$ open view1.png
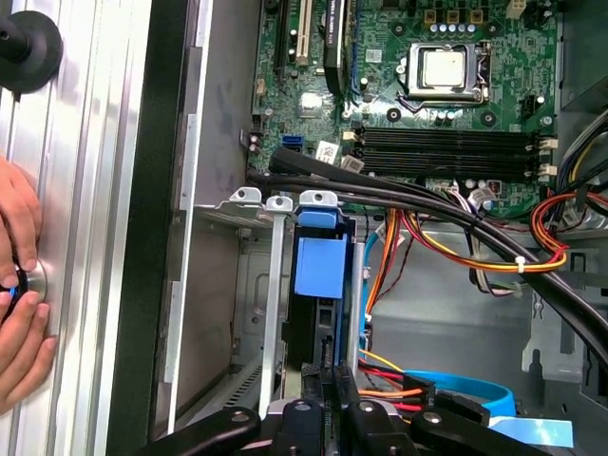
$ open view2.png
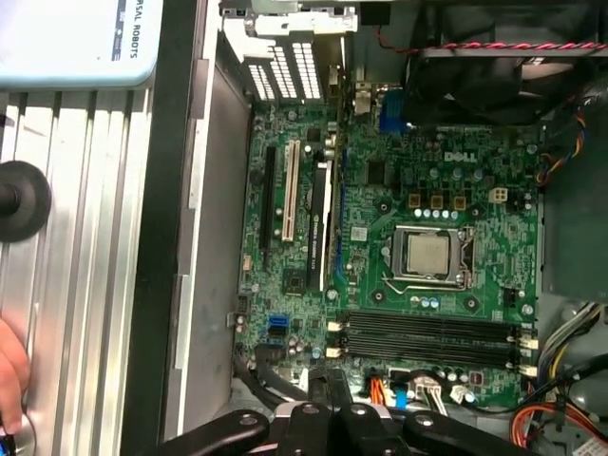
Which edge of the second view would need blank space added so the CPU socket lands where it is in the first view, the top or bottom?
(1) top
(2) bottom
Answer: 2
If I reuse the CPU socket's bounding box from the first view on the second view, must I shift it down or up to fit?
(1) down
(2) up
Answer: 1
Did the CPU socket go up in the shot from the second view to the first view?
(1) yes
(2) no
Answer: 1
